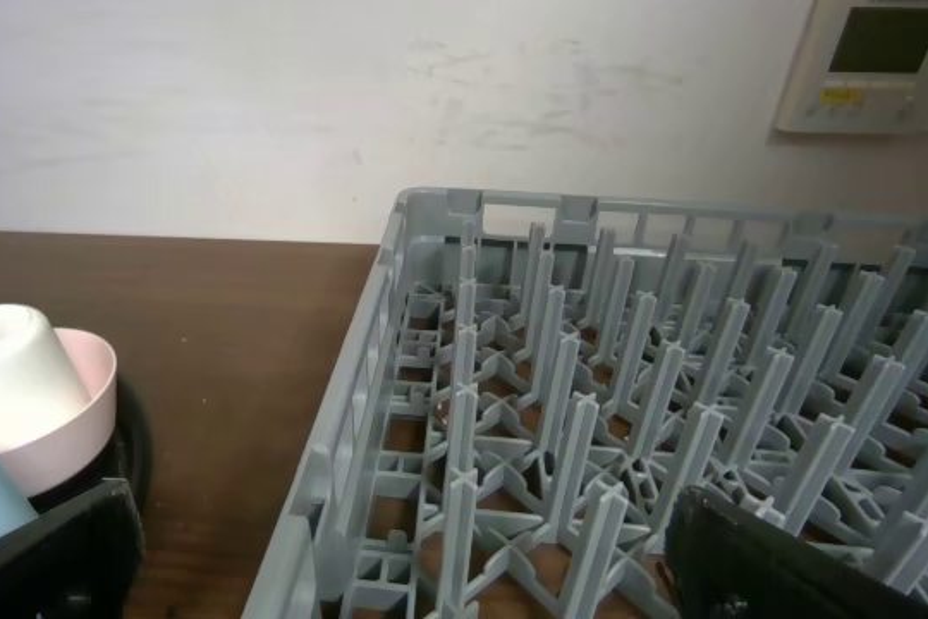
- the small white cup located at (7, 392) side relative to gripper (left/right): left
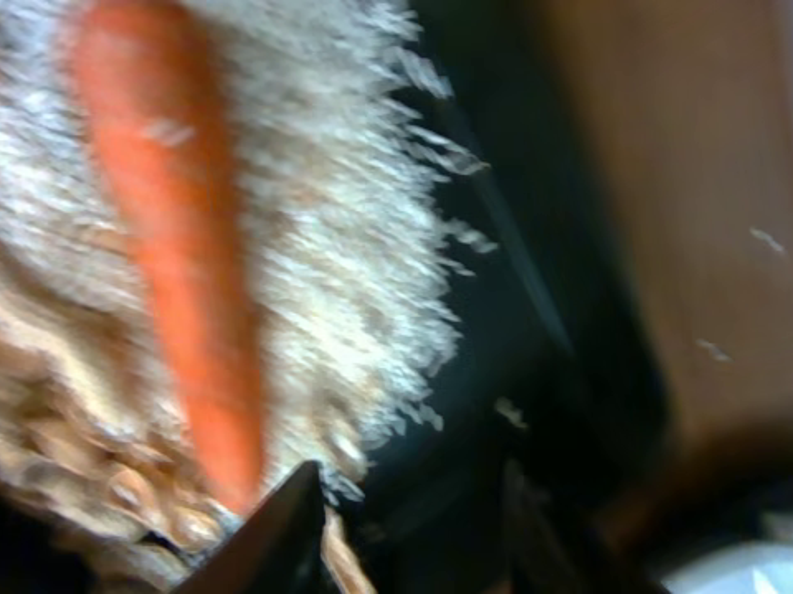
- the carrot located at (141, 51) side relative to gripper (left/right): left
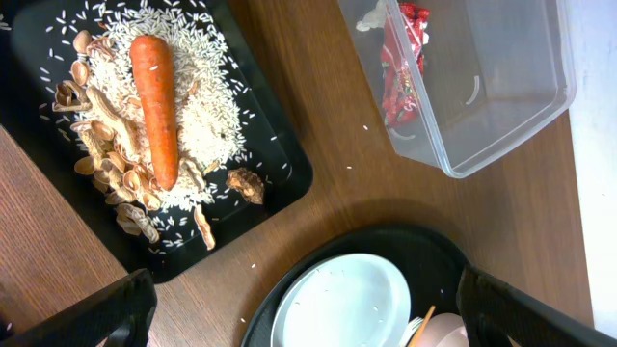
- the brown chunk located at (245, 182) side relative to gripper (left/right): left
